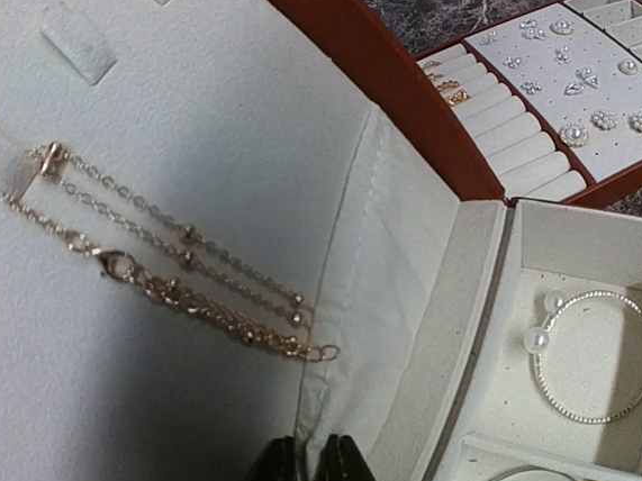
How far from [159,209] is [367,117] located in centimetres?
6.2

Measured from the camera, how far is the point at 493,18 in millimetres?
267

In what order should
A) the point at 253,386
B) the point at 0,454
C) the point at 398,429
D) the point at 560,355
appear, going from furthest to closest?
the point at 560,355
the point at 398,429
the point at 253,386
the point at 0,454

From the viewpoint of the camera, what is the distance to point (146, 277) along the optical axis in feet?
0.213

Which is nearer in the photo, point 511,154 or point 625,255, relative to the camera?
point 625,255

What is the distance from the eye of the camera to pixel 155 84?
2.52 inches

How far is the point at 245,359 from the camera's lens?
0.262 ft

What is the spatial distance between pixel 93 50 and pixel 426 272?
110 mm

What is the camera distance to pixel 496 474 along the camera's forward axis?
0.134m

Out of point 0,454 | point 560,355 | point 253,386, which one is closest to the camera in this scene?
point 0,454

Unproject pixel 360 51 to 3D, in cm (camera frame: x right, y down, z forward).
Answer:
(1.0, -4.9, 9.1)

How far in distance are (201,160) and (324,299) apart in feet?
0.142

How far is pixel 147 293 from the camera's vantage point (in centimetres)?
6.5

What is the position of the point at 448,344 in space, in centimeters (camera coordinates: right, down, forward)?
(4.1, 3.3, 11.7)

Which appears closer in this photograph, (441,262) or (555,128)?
(441,262)

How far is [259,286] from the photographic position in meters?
0.081

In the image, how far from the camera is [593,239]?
120 mm

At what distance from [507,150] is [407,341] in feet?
0.411

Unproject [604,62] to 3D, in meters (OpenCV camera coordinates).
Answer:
(0.175, -0.109, 0.175)

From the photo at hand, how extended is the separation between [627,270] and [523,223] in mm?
55

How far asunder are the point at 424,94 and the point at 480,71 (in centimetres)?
15.4

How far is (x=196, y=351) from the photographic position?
0.072 meters

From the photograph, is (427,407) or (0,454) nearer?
(0,454)
